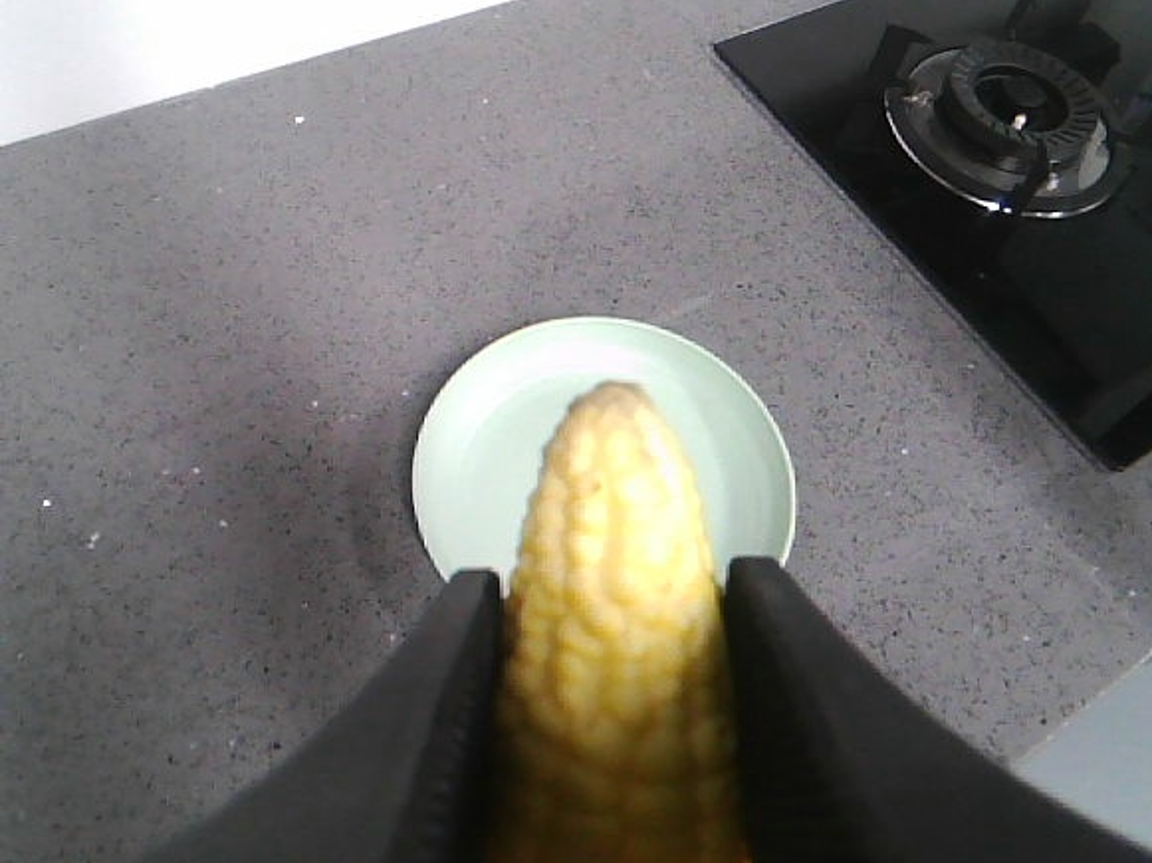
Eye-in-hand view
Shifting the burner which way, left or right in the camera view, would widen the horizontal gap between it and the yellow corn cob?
right
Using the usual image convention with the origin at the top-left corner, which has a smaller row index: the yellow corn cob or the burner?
the burner
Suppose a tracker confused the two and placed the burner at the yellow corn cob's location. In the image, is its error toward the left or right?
left
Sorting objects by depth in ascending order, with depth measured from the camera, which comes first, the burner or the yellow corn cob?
the yellow corn cob
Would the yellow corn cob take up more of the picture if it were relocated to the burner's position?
no
